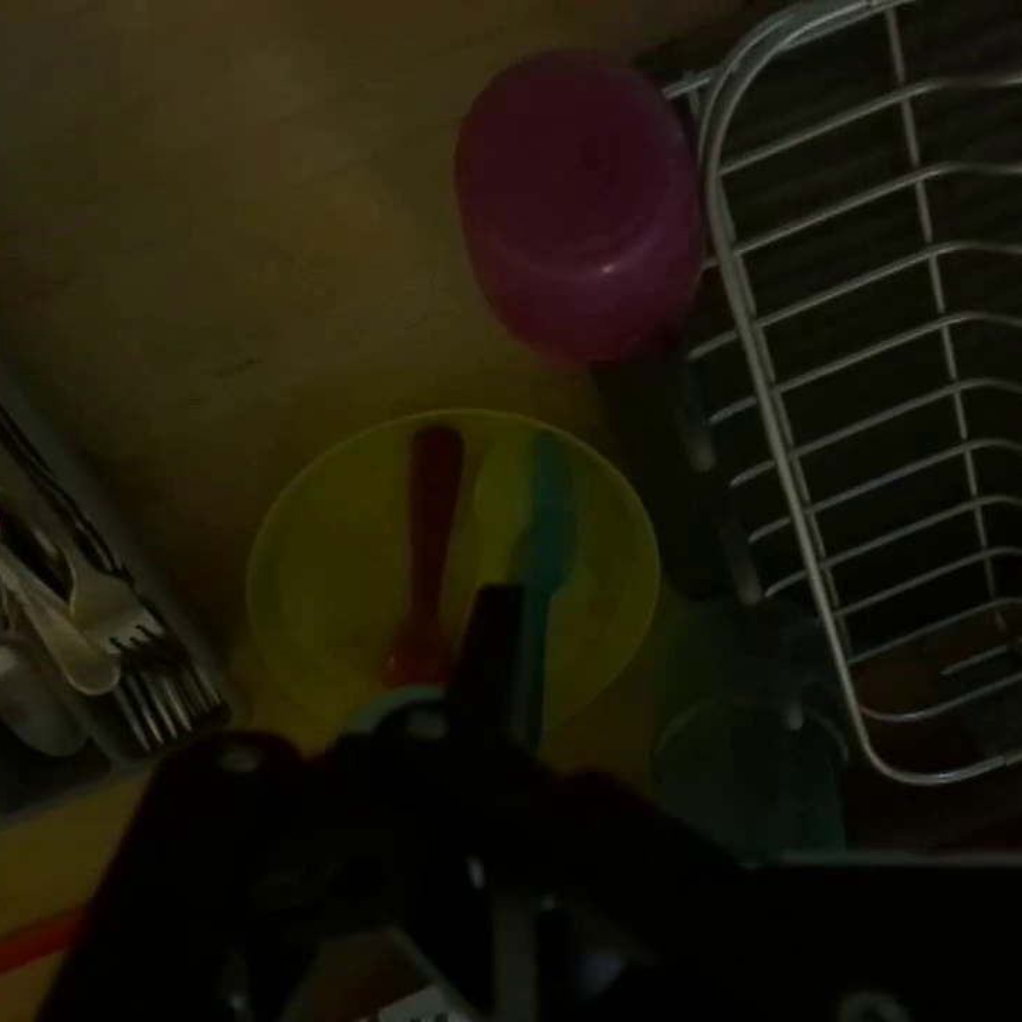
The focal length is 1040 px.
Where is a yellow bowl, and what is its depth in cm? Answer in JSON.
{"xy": [330, 551], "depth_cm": 46.6}
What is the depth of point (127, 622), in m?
0.423
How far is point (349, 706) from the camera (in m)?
0.505
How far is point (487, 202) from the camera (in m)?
0.257
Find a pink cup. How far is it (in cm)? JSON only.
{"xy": [581, 222], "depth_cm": 25.6}
